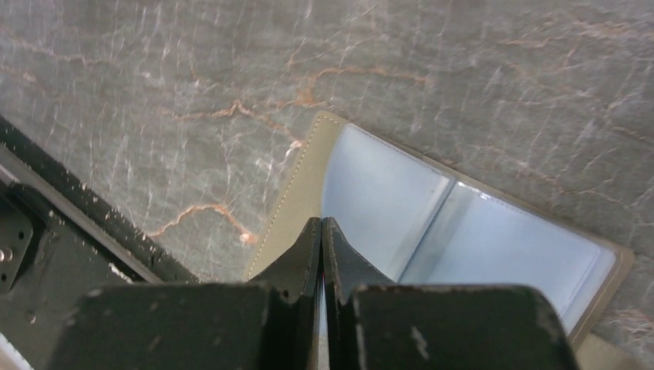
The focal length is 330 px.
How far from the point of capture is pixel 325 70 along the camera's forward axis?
7.48 inches

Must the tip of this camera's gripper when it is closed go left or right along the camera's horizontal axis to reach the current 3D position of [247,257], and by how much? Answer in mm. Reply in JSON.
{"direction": "left", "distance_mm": 47}

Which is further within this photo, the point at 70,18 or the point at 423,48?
the point at 70,18

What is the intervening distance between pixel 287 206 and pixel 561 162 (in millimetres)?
142

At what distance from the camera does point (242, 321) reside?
0.103 ft

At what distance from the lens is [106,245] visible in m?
0.248

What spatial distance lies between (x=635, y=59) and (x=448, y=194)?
0.322 ft

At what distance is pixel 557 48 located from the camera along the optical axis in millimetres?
155

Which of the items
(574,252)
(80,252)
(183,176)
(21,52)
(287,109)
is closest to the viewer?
(574,252)

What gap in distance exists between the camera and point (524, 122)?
0.159 m

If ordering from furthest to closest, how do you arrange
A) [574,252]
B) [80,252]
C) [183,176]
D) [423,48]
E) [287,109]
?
[80,252]
[183,176]
[287,109]
[423,48]
[574,252]

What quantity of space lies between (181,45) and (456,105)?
179mm

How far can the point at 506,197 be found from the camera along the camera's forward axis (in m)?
0.162

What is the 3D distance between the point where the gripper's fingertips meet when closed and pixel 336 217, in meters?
0.037

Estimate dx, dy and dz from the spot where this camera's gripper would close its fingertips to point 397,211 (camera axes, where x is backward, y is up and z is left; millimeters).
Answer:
(-25, 4, -39)

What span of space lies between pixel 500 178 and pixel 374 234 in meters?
0.069

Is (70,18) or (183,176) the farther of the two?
(70,18)

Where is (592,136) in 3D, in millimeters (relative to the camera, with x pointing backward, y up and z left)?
(-151, 23, -122)

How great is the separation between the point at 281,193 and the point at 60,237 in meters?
0.192

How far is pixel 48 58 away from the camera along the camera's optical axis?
0.261 metres

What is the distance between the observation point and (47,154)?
26.4cm

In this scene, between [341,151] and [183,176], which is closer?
[341,151]

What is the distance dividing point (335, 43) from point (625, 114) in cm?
14.3

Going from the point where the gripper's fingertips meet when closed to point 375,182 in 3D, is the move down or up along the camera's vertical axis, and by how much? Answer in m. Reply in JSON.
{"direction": "up", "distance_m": 0.019}

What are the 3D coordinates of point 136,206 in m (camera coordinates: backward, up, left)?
(-0.234, -0.015, 0.133)

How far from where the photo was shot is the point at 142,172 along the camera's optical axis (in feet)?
0.761

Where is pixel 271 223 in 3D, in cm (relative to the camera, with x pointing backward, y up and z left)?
(-20.1, -2.2, 3.2)
